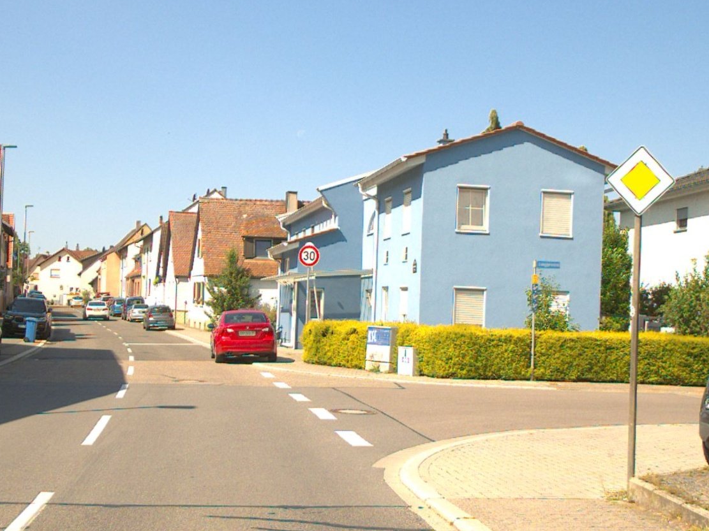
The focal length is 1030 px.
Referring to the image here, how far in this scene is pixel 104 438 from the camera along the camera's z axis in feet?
39.3

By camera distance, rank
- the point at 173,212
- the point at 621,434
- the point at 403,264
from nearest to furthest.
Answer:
the point at 621,434, the point at 403,264, the point at 173,212

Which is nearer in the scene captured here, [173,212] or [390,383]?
[390,383]

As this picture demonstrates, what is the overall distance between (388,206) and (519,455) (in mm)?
22964

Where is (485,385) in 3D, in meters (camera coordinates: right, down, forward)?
(2.93, 2.55, 23.14)

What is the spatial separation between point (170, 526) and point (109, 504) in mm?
1067

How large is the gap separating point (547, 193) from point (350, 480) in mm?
21700

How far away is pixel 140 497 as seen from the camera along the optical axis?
8.32 m

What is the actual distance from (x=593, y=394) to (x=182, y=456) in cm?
1269

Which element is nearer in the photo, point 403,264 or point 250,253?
point 403,264

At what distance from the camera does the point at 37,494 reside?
27.1ft

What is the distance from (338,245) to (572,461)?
1133 inches

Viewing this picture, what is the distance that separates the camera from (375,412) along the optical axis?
52.9 ft

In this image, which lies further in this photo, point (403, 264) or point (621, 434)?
point (403, 264)

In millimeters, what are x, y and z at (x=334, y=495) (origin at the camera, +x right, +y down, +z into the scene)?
(-170, 1860, 8681)

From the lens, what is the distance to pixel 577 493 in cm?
890

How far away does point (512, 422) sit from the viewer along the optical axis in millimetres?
15690

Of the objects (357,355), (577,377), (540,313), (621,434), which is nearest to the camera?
(621,434)

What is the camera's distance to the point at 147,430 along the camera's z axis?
1298 cm

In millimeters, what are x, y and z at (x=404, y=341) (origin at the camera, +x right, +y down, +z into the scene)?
(1219, 1807, 25523)

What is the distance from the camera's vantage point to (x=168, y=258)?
7848 centimetres

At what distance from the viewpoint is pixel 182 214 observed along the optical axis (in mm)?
77006

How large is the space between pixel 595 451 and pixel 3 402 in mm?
9296
